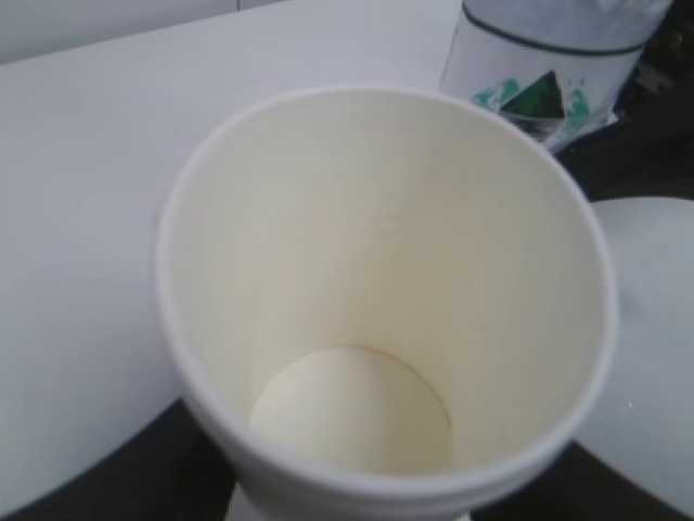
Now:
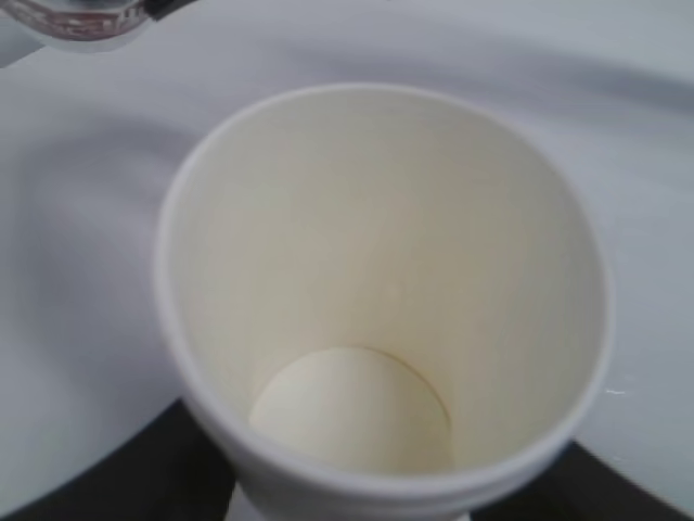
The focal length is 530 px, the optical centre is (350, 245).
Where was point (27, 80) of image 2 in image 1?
[138, 52]
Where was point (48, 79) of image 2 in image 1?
[154, 56]
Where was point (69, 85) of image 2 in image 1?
[170, 64]
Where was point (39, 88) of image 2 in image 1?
[146, 60]
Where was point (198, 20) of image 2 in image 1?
[286, 49]
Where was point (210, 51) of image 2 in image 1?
[289, 71]
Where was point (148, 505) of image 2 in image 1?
on the gripper
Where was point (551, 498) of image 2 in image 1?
on the gripper
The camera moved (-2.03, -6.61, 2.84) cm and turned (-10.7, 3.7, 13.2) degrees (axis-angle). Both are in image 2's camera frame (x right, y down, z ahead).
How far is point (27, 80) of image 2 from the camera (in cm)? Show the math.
Same point in image 1: (138, 52)
Lens distortion: small
Without the rotation = (138, 52) rotated by (10.7, -3.7, -13.2) degrees = (22, -11)
Disparity in y = -11 − 80 = -91 px
Pixels from centre = -11 − 245 = -256 px
Depth = (focal length × move down − pixels from centre × move ahead) / disparity = (530 × (-6.61) − (-256) × 2.84) / (-91) = (-3503.3 − (-727.04)) / (-91) = -2776.26 / (-91) = 30.5 cm
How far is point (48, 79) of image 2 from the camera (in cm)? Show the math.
Same point in image 1: (154, 56)
Lens distortion: small
Without the rotation = (154, 56) rotated by (10.7, -3.7, -13.2) degrees = (41, -10)
Disparity in y = -10 − 79 = -89 px
Pixels from centre = -10 − 245 = -255 px
Depth = (focal length × move down − pixels from centre × move ahead) / disparity = (530 × (-6.61) − (-255) × 2.84) / (-89) = (-3503.3 − (-724.2)) / (-89) = -2779.1 / (-89) = 31.2 cm
